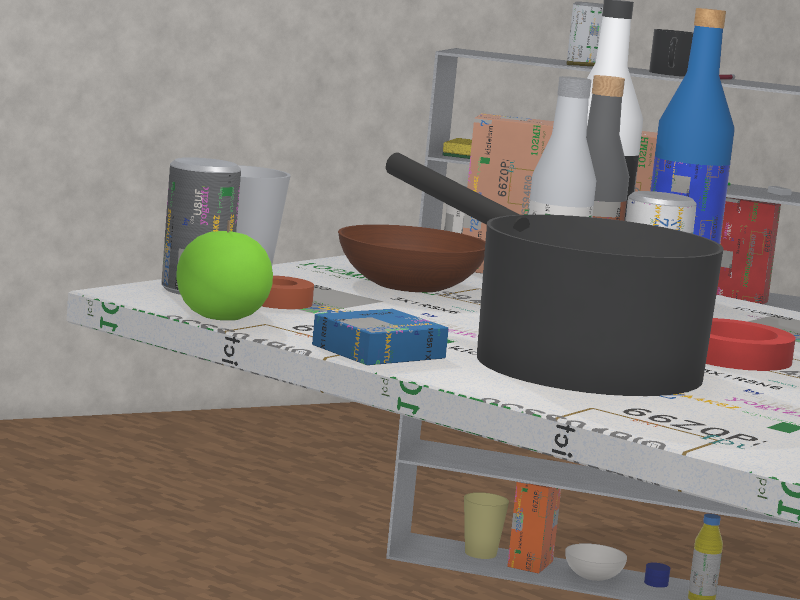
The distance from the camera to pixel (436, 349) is 163 cm.
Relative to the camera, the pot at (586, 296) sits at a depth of 155 cm.
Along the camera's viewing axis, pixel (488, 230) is 163 cm out.
